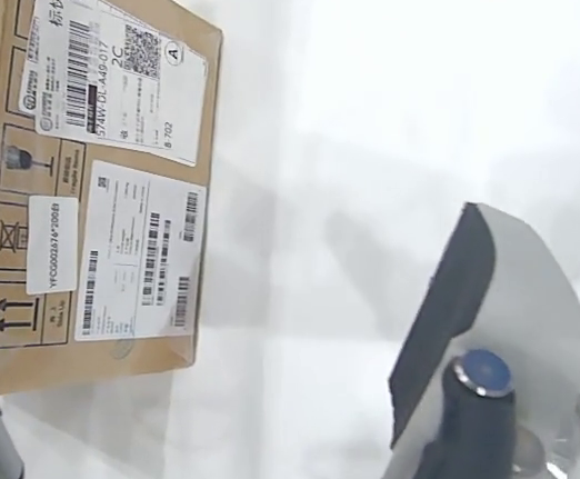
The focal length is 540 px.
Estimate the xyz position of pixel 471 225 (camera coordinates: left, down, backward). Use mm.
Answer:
(-32, -2, -100)

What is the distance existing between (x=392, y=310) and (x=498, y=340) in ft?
0.689

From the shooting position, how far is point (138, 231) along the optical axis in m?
0.313

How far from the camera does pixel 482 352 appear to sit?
0.080 meters

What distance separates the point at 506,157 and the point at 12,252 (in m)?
0.240

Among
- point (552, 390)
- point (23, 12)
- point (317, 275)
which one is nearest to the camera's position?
point (552, 390)

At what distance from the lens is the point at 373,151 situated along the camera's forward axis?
30.0 cm

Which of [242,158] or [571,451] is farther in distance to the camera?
[242,158]

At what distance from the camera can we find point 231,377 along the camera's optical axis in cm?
35.0

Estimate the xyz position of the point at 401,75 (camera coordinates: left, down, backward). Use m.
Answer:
(-0.059, -0.086, -0.293)

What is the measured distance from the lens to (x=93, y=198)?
0.285m

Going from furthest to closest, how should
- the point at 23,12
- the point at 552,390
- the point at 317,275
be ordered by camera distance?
1. the point at 317,275
2. the point at 23,12
3. the point at 552,390

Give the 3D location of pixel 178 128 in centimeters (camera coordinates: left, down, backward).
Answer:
(7.3, -6.6, -33.5)

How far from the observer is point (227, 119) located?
0.361 m

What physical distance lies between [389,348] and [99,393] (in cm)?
25.4

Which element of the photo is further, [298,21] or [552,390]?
[298,21]

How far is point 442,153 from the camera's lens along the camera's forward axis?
0.279 m

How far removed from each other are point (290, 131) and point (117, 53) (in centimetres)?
11.4

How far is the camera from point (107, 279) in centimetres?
29.8

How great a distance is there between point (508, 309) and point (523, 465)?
0.021 meters

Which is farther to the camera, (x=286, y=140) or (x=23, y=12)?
(x=286, y=140)

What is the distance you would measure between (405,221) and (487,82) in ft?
0.264

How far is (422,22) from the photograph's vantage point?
0.287m
